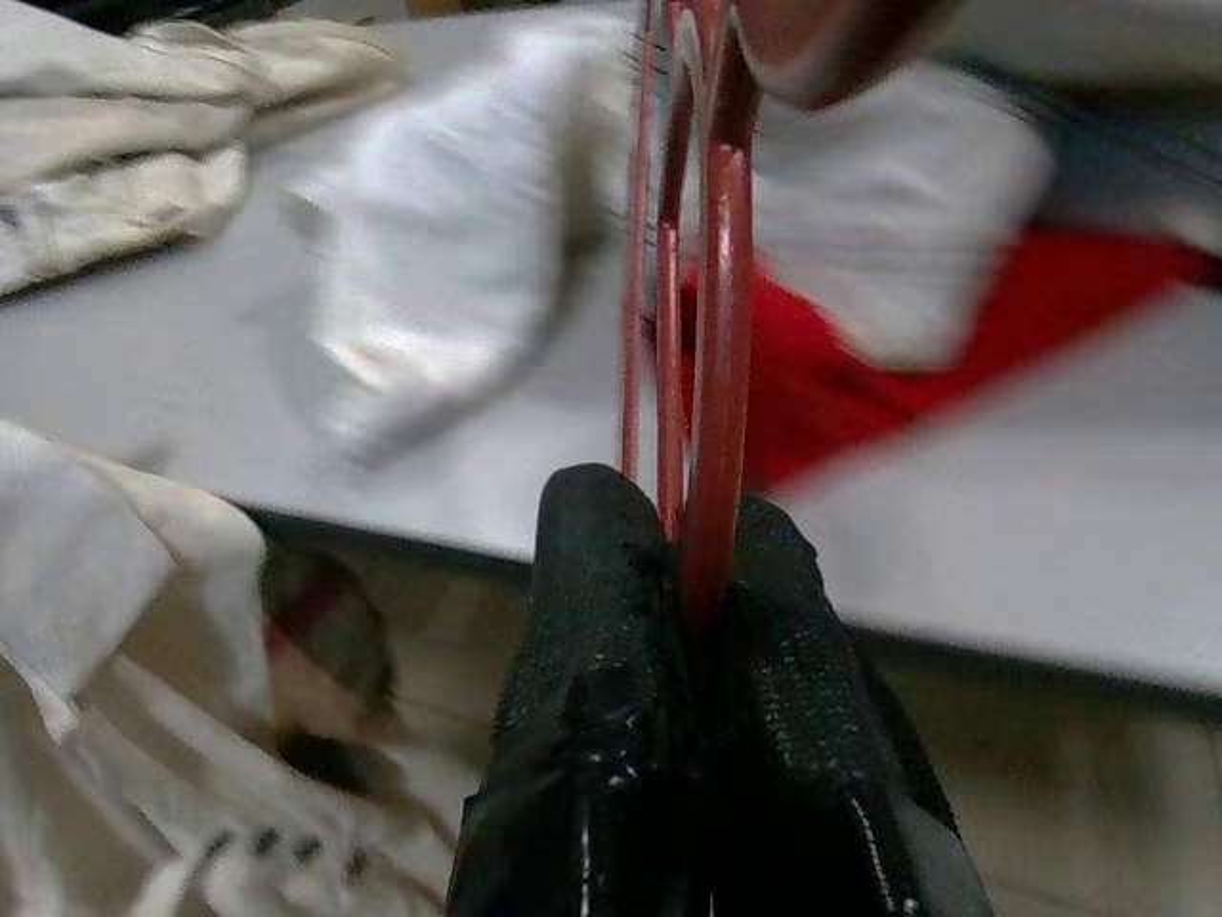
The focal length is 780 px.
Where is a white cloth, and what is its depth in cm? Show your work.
Location: (440, 224)
Opposite edges: (400, 102), (539, 337)
Apparent size = √((539 - 400)² + (337 - 102)²) = 273 px
Physical size ≈ 10.3 cm
Distance = focal length × physical size / apparent size = 780 × 10.3 / 273 = 29.4 cm
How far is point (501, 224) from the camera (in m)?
0.28
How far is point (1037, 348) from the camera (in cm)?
24.4
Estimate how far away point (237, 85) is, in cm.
53.3
